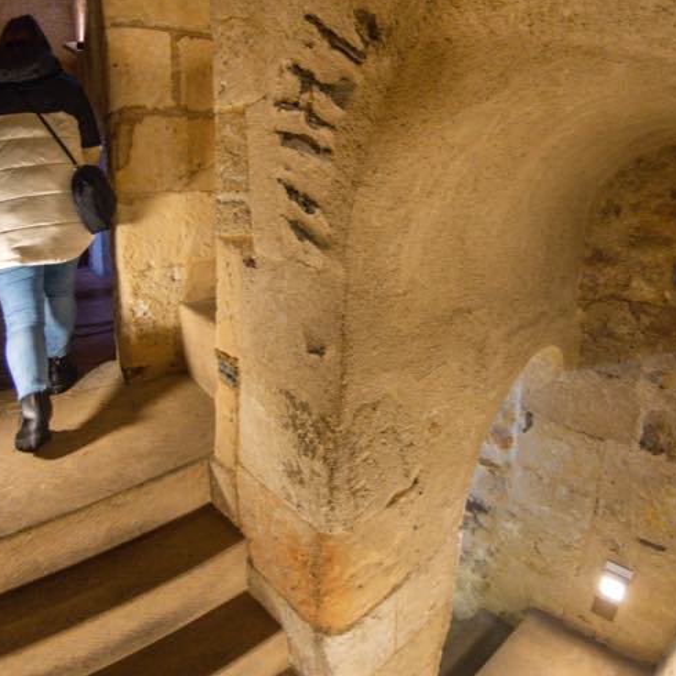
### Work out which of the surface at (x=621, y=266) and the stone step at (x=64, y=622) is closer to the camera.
stone step at (x=64, y=622)

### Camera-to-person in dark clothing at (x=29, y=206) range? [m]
2.34

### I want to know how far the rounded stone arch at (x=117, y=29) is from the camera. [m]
2.67

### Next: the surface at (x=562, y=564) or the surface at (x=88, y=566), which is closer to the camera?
surface at (x=88, y=566)

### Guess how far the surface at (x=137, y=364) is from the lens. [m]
2.97

